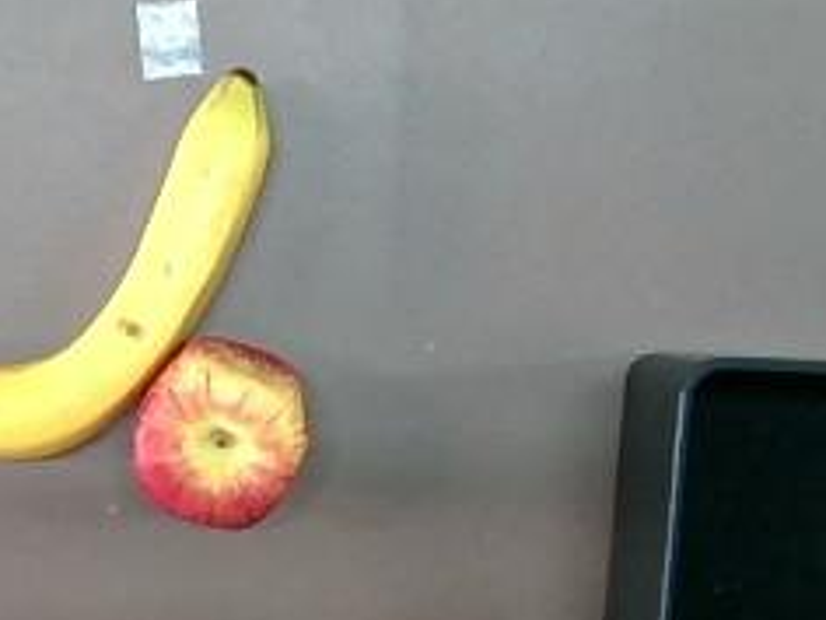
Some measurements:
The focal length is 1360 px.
Given a 42 mm finger opening, is the red apple at column 218, row 432 too wide?
Yes.

Using the wrist camera's axes, express the position of the yellow banana at column 110, row 317 relative to the red apple at column 218, row 432 as left/right, up/down and forward/back distances. I need it in mm.
Left: 42 mm, up: 44 mm, forward: 22 mm.

